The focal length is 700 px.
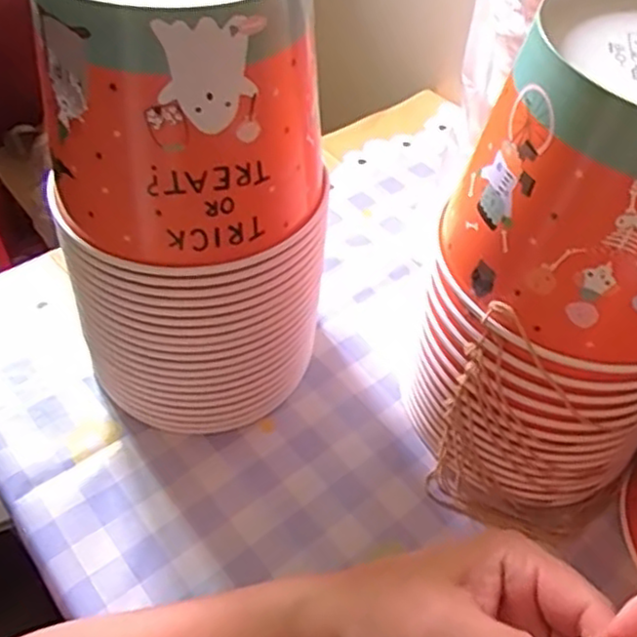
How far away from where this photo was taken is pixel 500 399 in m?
0.396

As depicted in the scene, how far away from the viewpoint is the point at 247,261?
0.384 metres

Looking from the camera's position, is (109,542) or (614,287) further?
(109,542)

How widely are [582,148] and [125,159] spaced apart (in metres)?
0.213

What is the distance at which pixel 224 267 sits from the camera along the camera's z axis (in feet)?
1.237

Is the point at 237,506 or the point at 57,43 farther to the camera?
the point at 237,506

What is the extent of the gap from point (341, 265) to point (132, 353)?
226 millimetres

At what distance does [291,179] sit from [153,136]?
0.079 metres

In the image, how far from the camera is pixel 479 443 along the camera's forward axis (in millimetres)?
430

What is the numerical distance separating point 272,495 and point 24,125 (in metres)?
0.718

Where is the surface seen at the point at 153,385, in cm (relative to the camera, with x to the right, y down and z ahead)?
(-10.4, 4.2, 44.8)

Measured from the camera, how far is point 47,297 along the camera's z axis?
54.5 cm

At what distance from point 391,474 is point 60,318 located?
266 millimetres

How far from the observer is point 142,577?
0.413m

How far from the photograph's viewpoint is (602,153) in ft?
1.049

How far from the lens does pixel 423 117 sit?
76.5 centimetres

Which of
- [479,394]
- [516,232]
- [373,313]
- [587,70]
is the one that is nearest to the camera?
[587,70]

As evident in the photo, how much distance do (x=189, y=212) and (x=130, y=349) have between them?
0.381ft

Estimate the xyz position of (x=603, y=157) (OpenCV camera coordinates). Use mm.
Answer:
(132, -75, 320)

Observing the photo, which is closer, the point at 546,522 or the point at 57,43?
the point at 57,43

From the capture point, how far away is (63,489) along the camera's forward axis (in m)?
0.444

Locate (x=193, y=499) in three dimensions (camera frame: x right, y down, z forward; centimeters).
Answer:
(-7.8, 11.2, 44.6)

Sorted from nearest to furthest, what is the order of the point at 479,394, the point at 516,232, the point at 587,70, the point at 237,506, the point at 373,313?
the point at 587,70, the point at 516,232, the point at 479,394, the point at 237,506, the point at 373,313
